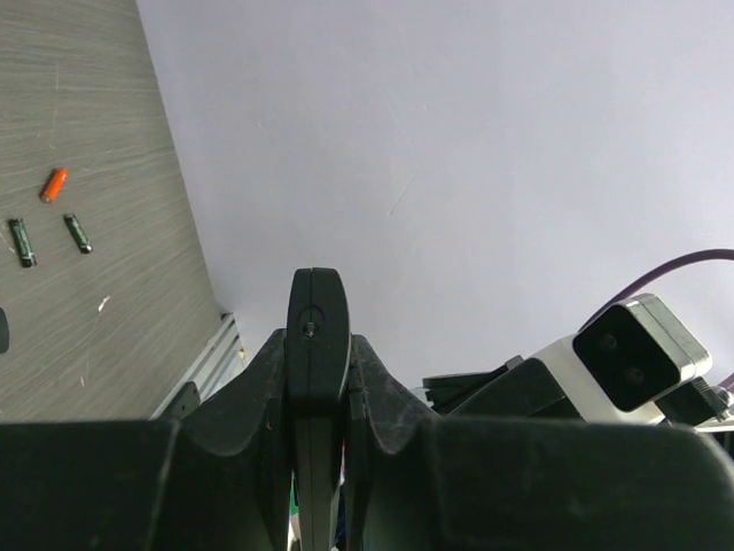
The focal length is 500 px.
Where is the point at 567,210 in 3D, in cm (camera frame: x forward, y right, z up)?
(79.2, 30.7, 10.0)

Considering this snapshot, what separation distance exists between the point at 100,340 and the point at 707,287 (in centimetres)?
88.4

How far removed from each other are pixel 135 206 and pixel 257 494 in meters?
0.62

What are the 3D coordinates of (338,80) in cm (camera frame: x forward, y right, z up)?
(72.8, -4.2, 28.6)

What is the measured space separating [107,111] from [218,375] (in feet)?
1.38

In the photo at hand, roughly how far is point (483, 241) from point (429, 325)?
168 millimetres

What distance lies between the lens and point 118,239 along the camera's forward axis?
558mm

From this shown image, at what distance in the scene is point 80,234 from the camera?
0.48 m

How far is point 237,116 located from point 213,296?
0.953 feet

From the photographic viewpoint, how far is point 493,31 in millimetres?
707

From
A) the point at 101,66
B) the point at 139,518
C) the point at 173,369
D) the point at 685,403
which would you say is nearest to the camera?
the point at 139,518

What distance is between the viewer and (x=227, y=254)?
32.10 inches

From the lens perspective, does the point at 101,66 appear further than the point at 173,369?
No

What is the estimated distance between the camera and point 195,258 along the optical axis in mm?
759

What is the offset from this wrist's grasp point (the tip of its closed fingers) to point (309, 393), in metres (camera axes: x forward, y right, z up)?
(-0.054, 0.005, -0.004)

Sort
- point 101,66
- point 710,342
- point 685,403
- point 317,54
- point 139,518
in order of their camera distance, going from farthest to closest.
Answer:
1. point 710,342
2. point 317,54
3. point 101,66
4. point 685,403
5. point 139,518

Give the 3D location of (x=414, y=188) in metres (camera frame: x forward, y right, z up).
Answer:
(0.781, 0.072, 0.135)

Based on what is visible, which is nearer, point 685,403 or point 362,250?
point 685,403

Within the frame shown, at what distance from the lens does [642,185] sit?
0.78 metres

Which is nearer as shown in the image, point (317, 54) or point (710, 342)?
point (317, 54)

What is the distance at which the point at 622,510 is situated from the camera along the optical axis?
0.03 metres

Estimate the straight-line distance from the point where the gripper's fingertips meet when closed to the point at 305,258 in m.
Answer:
0.68

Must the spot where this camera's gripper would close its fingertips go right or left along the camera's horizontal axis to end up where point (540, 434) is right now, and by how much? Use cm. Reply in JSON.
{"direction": "right", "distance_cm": 2.8}

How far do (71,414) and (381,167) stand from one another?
0.54 meters

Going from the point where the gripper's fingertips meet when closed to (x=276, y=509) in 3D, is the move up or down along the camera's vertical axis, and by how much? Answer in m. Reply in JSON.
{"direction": "down", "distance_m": 0.021}

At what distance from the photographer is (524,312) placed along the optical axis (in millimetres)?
849

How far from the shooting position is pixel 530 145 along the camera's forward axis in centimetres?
75.8
